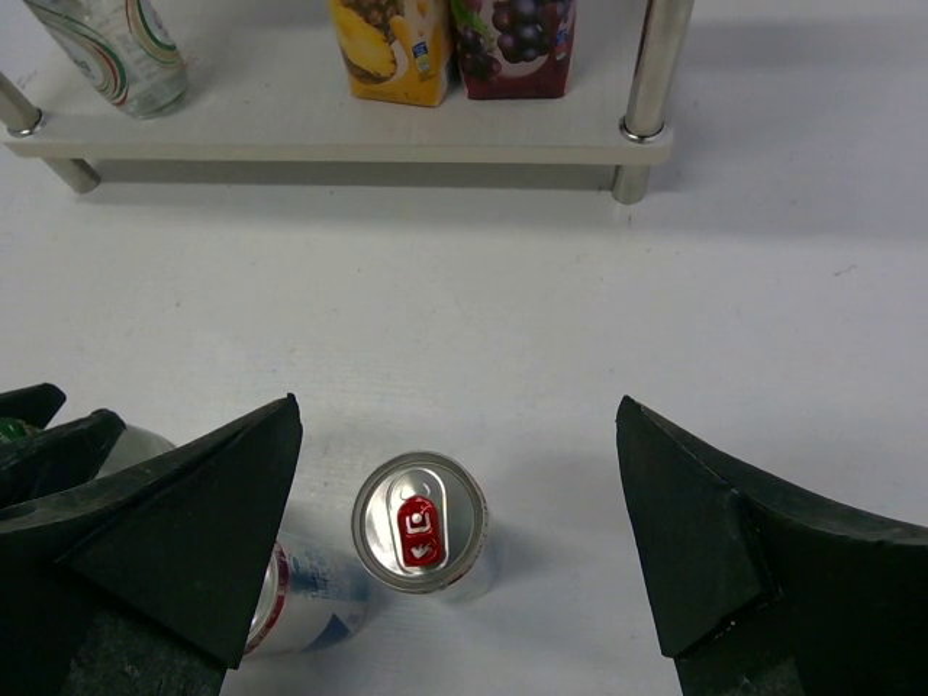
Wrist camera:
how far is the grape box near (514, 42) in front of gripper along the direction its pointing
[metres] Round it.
0.29 metres
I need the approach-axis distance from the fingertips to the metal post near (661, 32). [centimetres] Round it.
25 centimetres
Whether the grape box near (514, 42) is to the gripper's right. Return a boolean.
true
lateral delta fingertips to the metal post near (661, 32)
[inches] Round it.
right by 4 inches
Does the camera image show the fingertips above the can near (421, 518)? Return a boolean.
true
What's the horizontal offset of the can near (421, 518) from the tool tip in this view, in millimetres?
left by 15 millimetres
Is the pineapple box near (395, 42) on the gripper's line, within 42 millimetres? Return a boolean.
false
